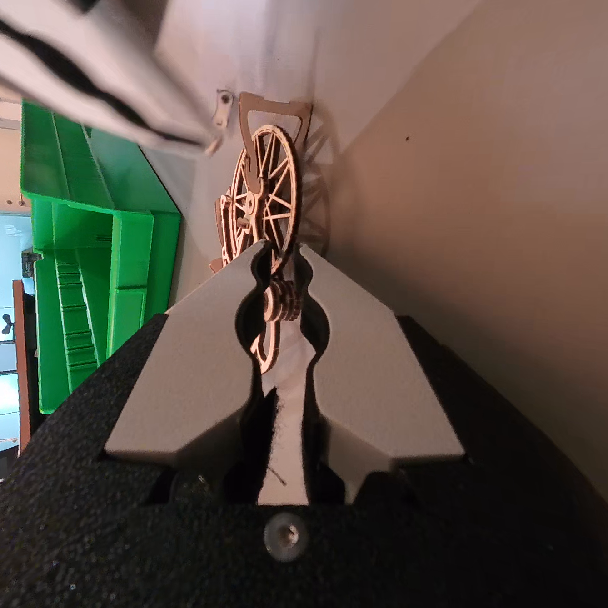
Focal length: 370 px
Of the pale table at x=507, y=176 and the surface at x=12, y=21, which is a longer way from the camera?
The surface at x=12, y=21
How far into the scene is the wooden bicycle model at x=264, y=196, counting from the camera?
Around 14.9 cm
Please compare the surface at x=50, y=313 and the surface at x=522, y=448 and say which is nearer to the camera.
The surface at x=522, y=448
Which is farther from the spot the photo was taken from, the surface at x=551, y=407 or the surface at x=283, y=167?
The surface at x=283, y=167
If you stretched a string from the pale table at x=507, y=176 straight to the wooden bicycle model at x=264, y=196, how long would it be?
Around 9.0 cm
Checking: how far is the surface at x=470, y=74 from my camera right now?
Around 9.4 cm
